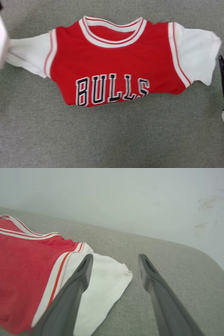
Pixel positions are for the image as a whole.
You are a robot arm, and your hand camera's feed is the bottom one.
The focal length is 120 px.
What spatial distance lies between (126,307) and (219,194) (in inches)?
21.14

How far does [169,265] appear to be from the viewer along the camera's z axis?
0.26 m

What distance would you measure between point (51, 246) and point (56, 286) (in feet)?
0.30

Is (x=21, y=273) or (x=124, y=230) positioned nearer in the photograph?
(x=21, y=273)

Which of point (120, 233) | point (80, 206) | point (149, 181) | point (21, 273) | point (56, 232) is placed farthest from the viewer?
point (80, 206)

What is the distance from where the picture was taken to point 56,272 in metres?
0.17

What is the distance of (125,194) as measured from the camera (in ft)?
1.50

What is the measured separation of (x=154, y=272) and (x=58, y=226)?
30.6cm

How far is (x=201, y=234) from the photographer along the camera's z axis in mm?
494

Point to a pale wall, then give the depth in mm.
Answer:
[128, 198], 463 mm

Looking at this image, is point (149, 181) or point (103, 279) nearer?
point (103, 279)

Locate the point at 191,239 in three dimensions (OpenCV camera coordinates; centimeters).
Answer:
(37.2, -5.9, 51.6)

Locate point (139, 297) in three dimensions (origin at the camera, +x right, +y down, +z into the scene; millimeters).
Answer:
(45, 74, 181)

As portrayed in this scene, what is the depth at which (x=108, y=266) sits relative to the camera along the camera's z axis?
20.3 cm

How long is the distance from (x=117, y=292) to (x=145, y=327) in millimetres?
60

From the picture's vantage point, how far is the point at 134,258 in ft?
0.83

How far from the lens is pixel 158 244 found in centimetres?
33.5

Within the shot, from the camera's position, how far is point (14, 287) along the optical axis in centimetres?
14.9
